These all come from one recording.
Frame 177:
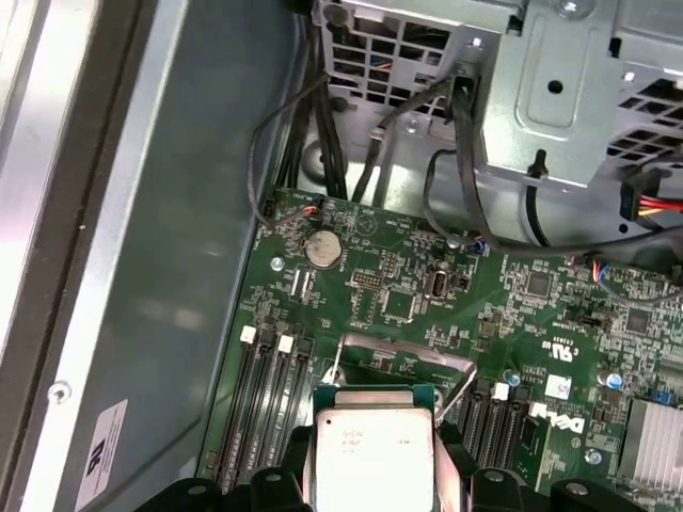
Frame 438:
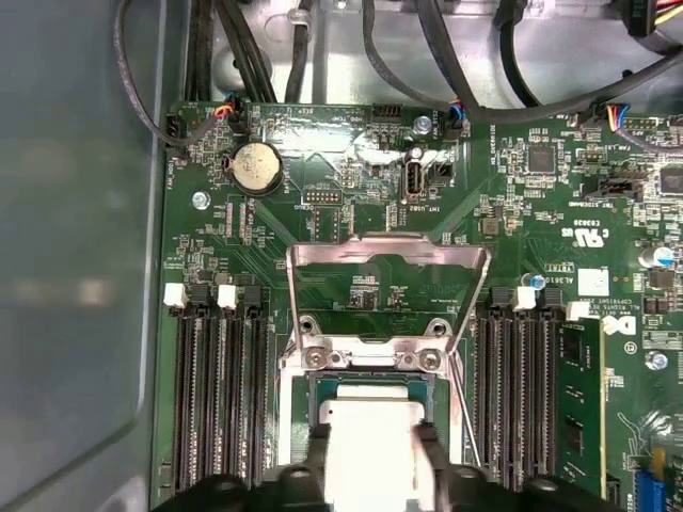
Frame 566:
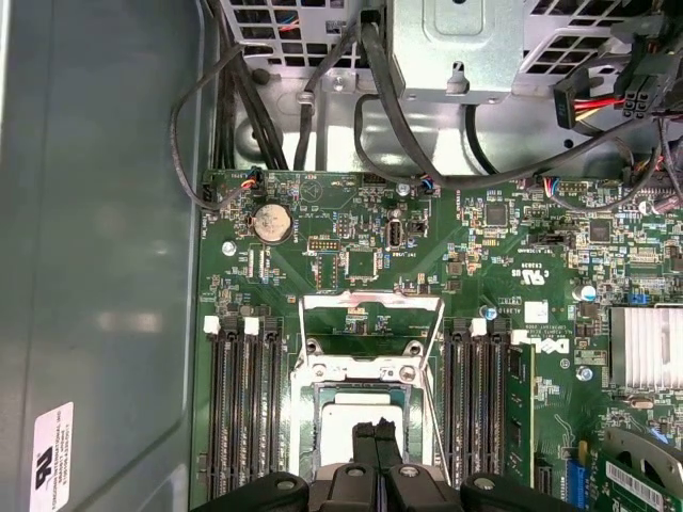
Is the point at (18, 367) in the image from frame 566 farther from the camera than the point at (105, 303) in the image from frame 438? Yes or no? No
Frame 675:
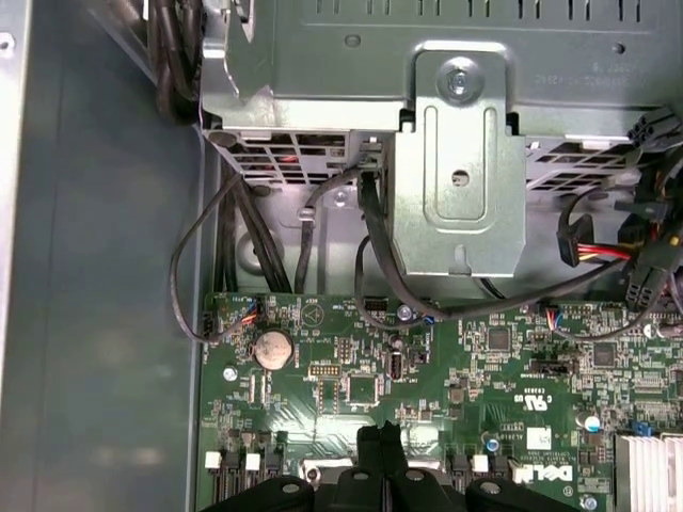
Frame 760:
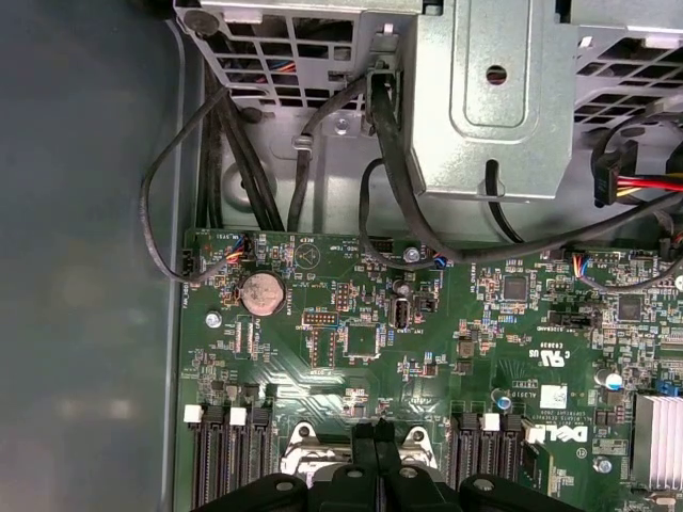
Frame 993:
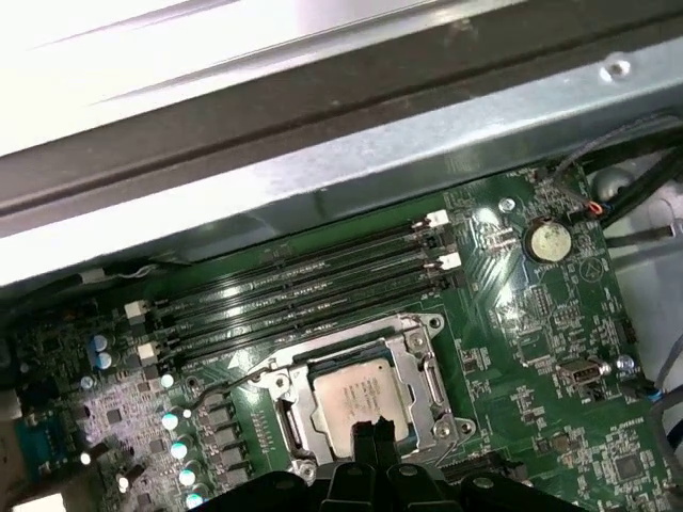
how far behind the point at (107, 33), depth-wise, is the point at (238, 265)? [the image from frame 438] ~3.9 centimeters
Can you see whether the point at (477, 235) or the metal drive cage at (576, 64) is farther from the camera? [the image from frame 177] The point at (477, 235)
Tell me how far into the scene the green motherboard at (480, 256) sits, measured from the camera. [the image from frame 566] ~23.1 centimeters
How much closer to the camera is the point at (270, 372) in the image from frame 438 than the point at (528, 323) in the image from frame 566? 5.5 centimeters
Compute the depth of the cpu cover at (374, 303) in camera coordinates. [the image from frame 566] ~23.1 centimeters
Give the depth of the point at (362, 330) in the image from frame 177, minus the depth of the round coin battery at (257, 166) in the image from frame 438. 6.2 centimeters
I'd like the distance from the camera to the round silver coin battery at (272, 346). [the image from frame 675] ~22.5 centimeters
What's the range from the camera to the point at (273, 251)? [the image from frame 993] ~21.1 centimeters
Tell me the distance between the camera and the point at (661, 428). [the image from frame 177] ~22.1 centimeters
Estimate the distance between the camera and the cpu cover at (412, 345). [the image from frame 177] ~23.6 centimeters
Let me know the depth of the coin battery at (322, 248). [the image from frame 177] ~23.5 centimeters
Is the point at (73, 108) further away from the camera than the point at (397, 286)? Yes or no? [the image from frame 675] No
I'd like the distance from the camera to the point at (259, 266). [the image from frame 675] ~25.0 centimeters
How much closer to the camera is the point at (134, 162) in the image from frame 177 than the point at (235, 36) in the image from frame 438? 10.1 centimeters
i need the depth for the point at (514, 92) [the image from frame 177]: ~16.0 centimeters
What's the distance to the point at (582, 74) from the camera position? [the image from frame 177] ~16.0 centimeters
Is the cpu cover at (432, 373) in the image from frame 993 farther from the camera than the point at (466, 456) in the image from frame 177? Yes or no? Yes
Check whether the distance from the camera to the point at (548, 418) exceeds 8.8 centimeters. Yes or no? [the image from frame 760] Yes
